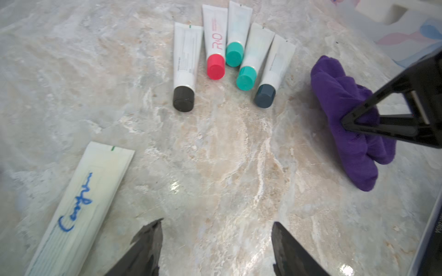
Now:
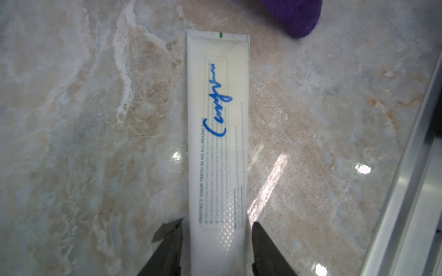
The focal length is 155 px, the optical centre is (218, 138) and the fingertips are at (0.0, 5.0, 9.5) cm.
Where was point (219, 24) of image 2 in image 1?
[310, 166]
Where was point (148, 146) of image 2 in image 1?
[267, 225]
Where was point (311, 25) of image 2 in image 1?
[367, 189]
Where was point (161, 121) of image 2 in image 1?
[275, 212]
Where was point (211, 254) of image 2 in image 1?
out of view
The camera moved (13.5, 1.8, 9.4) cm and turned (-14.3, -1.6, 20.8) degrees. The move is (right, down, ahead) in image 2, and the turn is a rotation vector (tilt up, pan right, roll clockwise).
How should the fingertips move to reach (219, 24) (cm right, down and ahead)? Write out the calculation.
In image 1: (310, 166)
Lens distortion: small
With the camera's turn undone = (310, 166) rotated by (14.3, 1.6, -20.8) degrees = (314, 92)
Disparity in x = 314 - 219 = 95 px
Pixels from centre = 314 - 218 = 96 px
Depth = (focal length * move right - pixels from centre * move ahead) / disparity = (155 * 13.5 - 96 * 9.4) / 95 = (2092.5 - 902.4) / 95 = 1190.1 / 95 = 12.5 cm
Right of the camera ~ 0.0 cm
Down from the camera ~ -8.6 cm
Offset = (right, down, depth) - fingertips = (0.0, -8.6, 12.5) - (0.0, 5.0, 9.5) = (0.0, -13.6, 3.0) cm
Between the fingers? no
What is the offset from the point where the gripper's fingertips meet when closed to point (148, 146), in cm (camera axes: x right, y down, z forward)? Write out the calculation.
In image 1: (267, 225)
Lens distortion: small
With the camera's turn undone = (267, 225) rotated by (14.3, 1.6, -20.8) degrees = (287, 160)
Disparity in x = 287 - 148 = 139 px
Pixels from centre = 287 - 218 = 69 px
Depth = (focal length * move right - pixels from centre * move ahead) / disparity = (155 * 13.5 - 69 * 9.4) / 139 = (2092.5 - 648.6) / 139 = 1443.9 / 139 = 10.4 cm
Right of the camera = (x - centre x) * depth / focal length = (148 - 218) * 10.4 / 155 = -4.7 cm
Down from the camera = (y - centre y) * depth / focal length = (146 - 138) * 10.4 / 155 = 0.5 cm
Offset = (right, down, depth) - fingertips = (-4.7, 0.5, 10.4) - (0.0, 5.0, 9.5) = (-4.7, -4.5, 0.9) cm
Between the fingers? no
